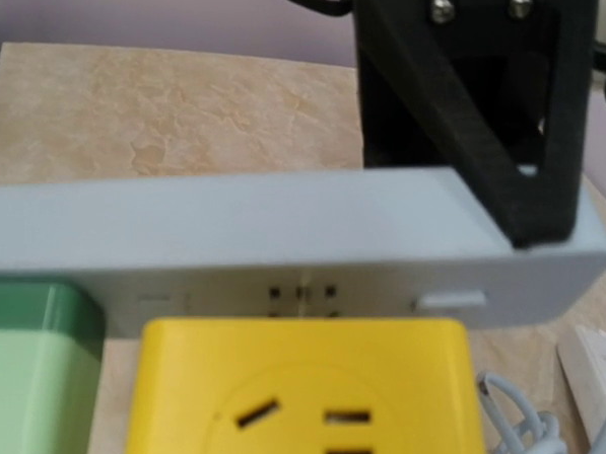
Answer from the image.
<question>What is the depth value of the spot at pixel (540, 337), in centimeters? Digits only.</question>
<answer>40.8</answer>
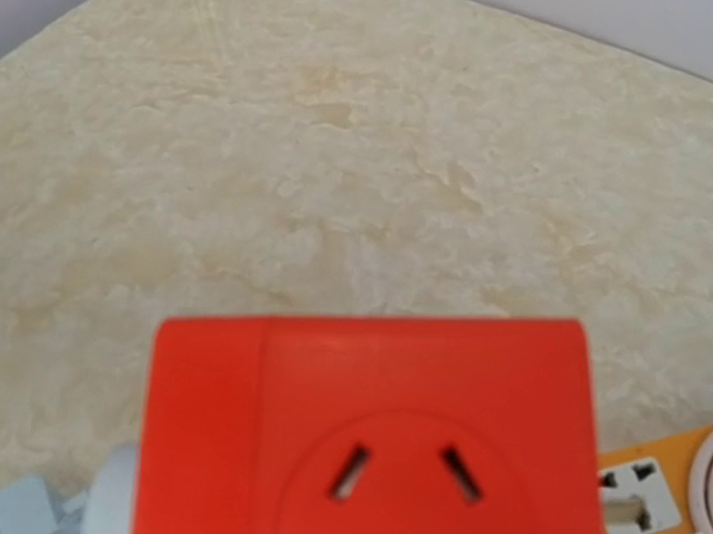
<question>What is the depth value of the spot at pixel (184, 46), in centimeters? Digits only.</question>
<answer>59.3</answer>
